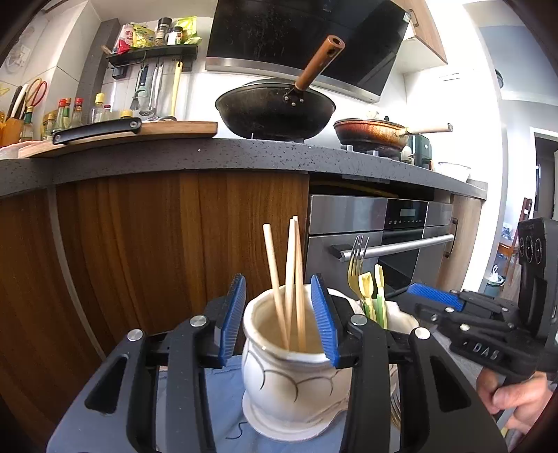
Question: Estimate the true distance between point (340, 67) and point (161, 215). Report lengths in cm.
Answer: approx. 98.1 centimeters

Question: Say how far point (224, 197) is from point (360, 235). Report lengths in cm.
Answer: approx. 28.9 centimeters

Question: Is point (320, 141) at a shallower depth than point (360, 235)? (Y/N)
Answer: N

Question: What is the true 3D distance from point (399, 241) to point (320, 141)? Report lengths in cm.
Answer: approx. 66.0 centimeters

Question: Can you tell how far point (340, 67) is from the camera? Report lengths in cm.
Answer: approx. 75.3 centimeters

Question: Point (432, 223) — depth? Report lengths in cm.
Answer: approx. 52.9 centimeters

